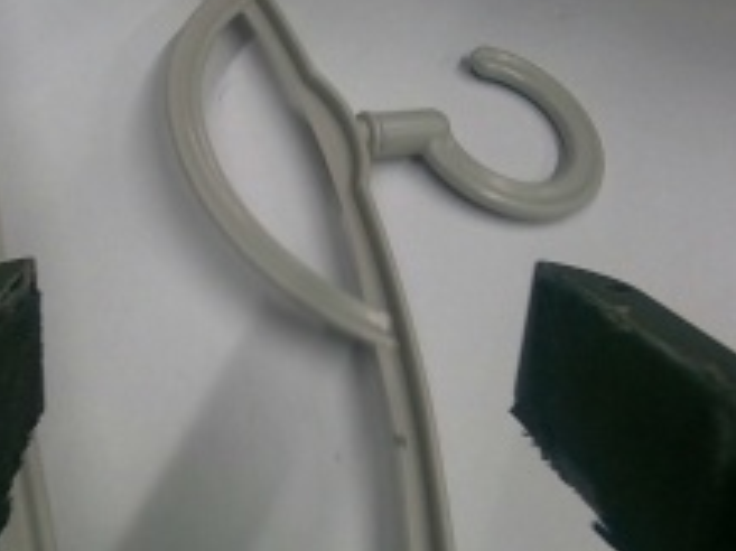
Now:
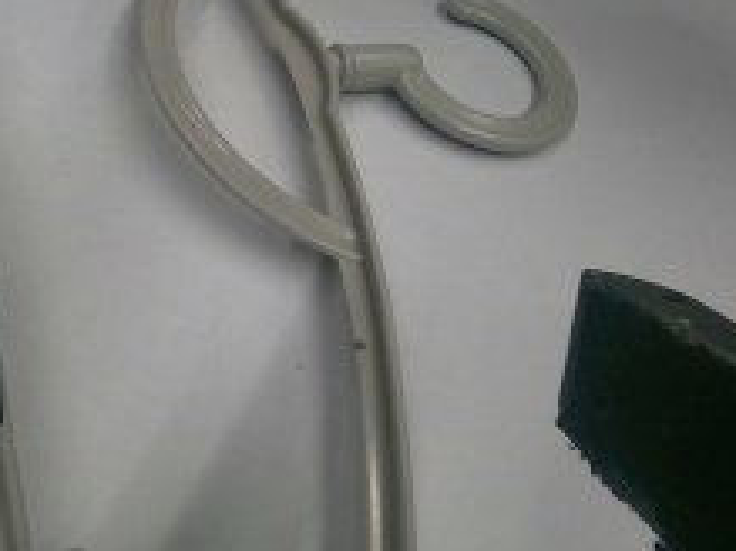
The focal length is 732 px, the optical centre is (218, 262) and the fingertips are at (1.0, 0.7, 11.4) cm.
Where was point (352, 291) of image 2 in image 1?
[390, 381]
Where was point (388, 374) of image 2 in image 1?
[431, 471]
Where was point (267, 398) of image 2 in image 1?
[306, 490]
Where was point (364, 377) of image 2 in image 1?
[406, 475]
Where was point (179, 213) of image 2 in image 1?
[210, 298]
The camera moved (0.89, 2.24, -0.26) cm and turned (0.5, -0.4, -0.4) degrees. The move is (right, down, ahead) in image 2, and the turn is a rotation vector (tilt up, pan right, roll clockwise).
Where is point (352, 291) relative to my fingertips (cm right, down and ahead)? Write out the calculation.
Same point in image 1: (390, 381)
Lens distortion: small
Corrected for the turn = (390, 381) rotated by (-0.5, 0.4, 0.4) degrees = (395, 389)
Shift in y = 389 - 291 = 98 px
Pixels from centre = 389 - 262 = 127 px
Depth = (focal length * move down - pixels from centre * move ahead) / shift = (732 * 2.24 - 127 * (-0.26)) / 98 = (1639.68 - (-33.02)) / 98 = 1672.7 / 98 = 17.1 cm
Right of the camera = (x - centre x) * depth / focal length = (352 - 218) * 17.1 / 732 = 3.1 cm
Down from the camera = (y - centre y) * depth / focal length = (291 - 262) * 17.1 / 732 = 0.7 cm
Offset = (right, down, depth) - fingertips = (3.1, 0.7, 17.1) - (1.0, 0.7, 11.4) = (2.1, 0.0, 5.7) cm
If I closed now, would that point be between the fingertips? no
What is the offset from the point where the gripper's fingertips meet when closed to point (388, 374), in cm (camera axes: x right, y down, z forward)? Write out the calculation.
Same point in image 1: (431, 471)
Lens distortion: small
Corrected for the turn = (431, 471) rotated by (-0.5, 0.4, 0.4) degrees = (436, 480)
Shift in y = 480 - 374 = 106 px
Pixels from centre = 480 - 262 = 218 px
Depth = (focal length * move down - pixels from centre * move ahead) / shift = (732 * 2.24 - 218 * (-0.26)) / 106 = (1639.68 - (-56.68)) / 106 = 1696.36 / 106 = 16.0 cm
Right of the camera = (x - centre x) * depth / focal length = (388 - 218) * 16.0 / 732 = 3.7 cm
Down from the camera = (y - centre y) * depth / focal length = (374 - 262) * 16.0 / 732 = 2.4 cm
Offset = (right, down, depth) - fingertips = (3.7, 2.4, 16.0) - (1.0, 0.7, 11.4) = (2.7, 1.7, 4.6) cm
If I closed now, would that point be between the fingertips? no
